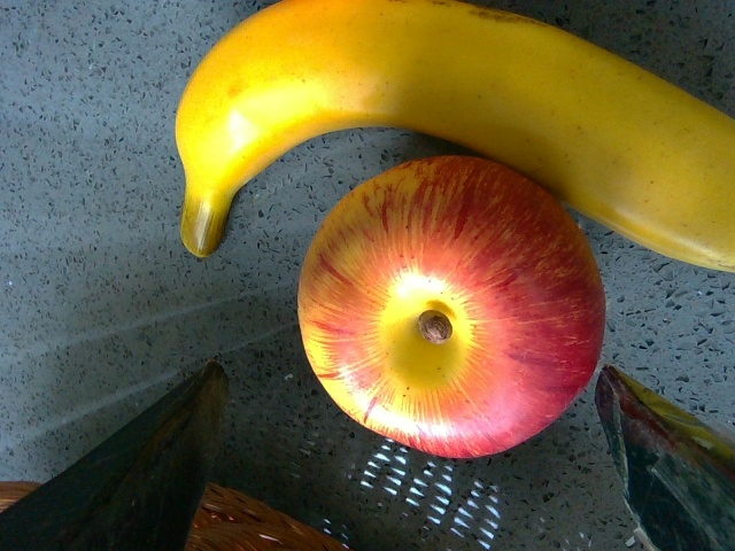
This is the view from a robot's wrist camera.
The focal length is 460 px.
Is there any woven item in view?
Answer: Yes, part of a brown woven item can be seen at the bottom edge.
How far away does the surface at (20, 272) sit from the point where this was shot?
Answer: 23.7 centimetres
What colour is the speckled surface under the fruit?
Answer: The speckled surface is grey.
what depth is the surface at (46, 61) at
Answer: 21.1 centimetres
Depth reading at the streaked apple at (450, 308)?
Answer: 9.7 centimetres
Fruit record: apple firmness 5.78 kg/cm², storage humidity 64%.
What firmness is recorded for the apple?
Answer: 5.78 kg/cm²
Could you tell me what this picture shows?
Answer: A red and yellow apple sits beside a yellow banana on a speckled grey surface, with dark gripper fingers on either side and part of a brown woven basket at the bottom.
